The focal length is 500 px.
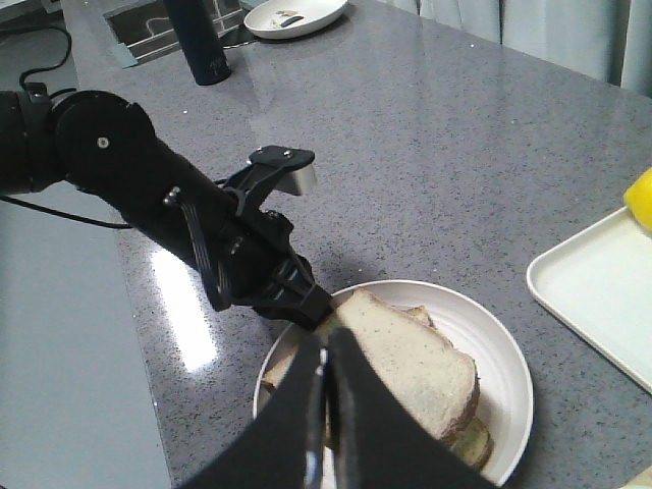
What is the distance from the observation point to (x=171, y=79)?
979 millimetres

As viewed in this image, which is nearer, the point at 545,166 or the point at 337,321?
the point at 337,321

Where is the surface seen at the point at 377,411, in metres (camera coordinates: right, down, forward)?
(0.008, 0.028, 0.078)

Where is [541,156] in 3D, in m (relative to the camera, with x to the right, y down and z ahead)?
(0.242, -0.085, 0.559)

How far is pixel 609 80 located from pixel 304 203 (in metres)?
0.43

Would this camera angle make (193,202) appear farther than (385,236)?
No

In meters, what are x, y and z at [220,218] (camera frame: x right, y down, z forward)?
(-0.067, -0.009, 0.330)

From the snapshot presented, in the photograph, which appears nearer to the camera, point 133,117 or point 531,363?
point 133,117

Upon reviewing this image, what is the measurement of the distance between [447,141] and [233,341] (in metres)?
0.36

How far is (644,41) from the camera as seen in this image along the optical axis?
590 millimetres

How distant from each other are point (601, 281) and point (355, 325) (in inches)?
8.18

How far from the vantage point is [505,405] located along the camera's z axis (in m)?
0.35

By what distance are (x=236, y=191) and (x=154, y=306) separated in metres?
0.22

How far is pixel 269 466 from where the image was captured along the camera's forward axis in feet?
0.21

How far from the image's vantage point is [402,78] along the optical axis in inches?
30.41

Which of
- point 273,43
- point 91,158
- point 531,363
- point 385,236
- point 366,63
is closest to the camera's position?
point 91,158

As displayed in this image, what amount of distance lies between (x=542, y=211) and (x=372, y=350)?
0.25 meters

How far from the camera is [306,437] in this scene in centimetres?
7.2

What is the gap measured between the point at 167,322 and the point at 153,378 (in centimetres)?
6.3

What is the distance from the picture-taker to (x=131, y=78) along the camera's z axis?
1.03m

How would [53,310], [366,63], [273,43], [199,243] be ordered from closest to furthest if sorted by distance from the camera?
[199,243] → [366,63] → [273,43] → [53,310]

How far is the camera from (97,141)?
27.6 centimetres

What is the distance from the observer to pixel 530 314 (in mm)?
408
